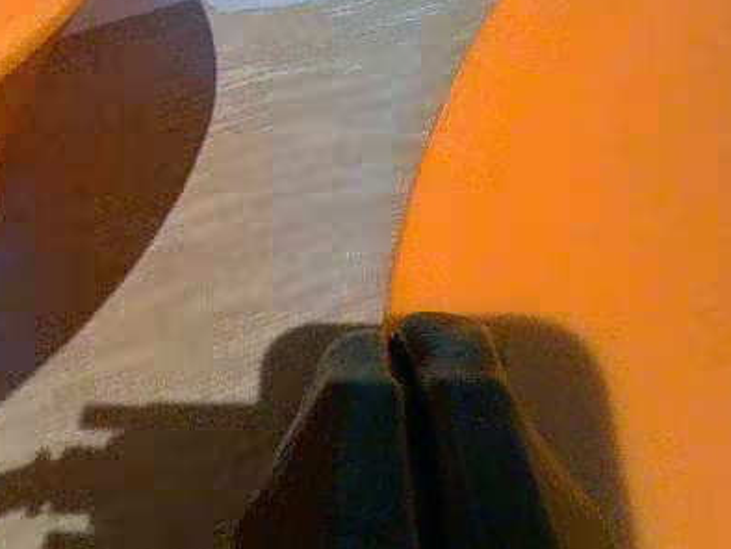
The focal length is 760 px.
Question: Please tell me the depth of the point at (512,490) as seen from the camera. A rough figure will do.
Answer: 6 centimeters

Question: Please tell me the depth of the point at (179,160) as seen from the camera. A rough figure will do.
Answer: 15 centimeters

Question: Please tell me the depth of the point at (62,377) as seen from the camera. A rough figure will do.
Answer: 12 centimeters

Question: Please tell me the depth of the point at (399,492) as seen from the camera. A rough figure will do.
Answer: 6 centimeters

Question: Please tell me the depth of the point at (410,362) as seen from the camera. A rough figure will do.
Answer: 9 centimeters

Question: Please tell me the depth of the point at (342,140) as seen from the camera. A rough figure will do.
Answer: 15 centimeters

